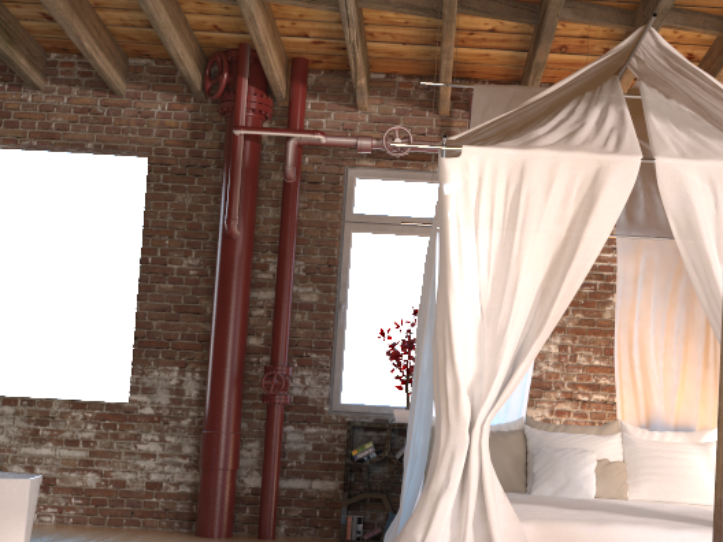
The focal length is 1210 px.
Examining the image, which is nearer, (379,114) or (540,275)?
(540,275)

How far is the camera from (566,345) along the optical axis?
338 inches

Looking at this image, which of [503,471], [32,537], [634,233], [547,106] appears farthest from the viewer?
[32,537]

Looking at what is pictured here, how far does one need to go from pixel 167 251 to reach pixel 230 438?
4.80 ft

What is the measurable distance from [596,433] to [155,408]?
324 centimetres

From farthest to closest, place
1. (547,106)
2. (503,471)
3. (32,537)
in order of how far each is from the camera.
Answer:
(32,537) > (503,471) > (547,106)

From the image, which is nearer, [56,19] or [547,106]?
[547,106]

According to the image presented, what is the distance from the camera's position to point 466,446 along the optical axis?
199 inches

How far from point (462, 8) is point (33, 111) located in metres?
3.45

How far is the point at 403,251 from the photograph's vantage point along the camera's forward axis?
882 centimetres

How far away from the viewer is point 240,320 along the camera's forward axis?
333 inches

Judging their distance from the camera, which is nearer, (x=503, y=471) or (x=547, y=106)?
(x=547, y=106)

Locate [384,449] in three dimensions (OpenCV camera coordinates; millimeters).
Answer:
(170, 1273, 8568)

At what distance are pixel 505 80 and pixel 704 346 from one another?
2.61 metres

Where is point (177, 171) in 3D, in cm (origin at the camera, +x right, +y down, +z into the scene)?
(-132, -71, 888)

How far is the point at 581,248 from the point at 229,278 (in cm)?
382

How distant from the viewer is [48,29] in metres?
8.53

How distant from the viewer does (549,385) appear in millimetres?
8558

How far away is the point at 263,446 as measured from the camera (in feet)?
28.3

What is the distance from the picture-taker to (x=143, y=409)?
8.69 meters

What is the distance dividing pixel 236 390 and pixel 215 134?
1885 millimetres

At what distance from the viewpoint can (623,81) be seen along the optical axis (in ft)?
25.5

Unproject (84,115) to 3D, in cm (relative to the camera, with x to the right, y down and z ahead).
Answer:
(-199, -112, 897)
